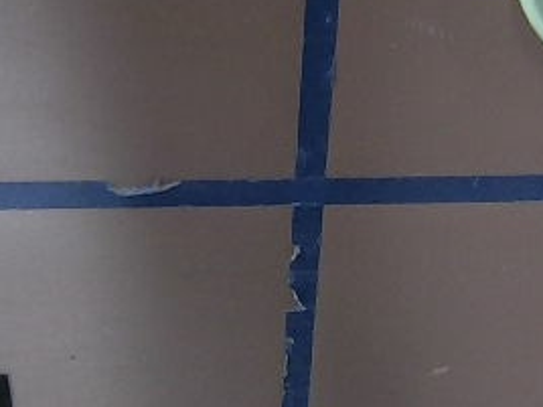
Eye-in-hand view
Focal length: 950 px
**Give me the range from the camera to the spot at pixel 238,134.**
About 292 millimeters.

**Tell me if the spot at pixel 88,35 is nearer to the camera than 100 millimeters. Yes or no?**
No.

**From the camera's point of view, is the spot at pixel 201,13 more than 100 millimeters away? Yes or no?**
Yes.

